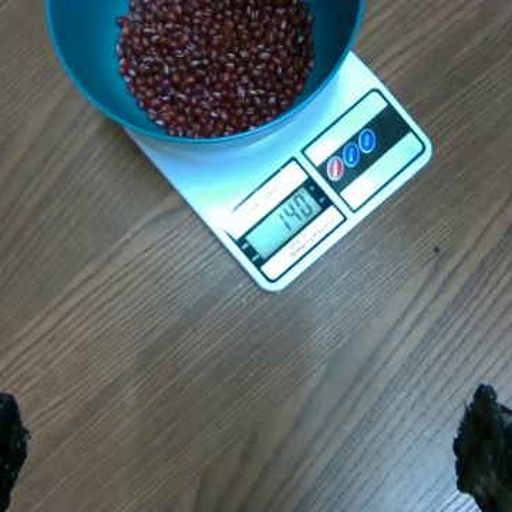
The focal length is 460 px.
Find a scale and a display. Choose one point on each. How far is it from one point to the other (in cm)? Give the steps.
Scale: pixel (280, 187), depth ≈ 31.2 cm
Display: pixel (296, 212), depth ≈ 31.5 cm
Offset across the image ≈ 2.0 cm
Depth offset = 31.5 − 31.2 = 0.3 cm
Total distance = √(offset across the image² + depth offset²) = √(2.0² + 0.3²) = 2.0 cm
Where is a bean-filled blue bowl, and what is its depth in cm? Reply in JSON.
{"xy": [84, 29], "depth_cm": 26.8}
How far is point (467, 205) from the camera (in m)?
0.325
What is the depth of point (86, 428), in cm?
32.5
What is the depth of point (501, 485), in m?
0.083
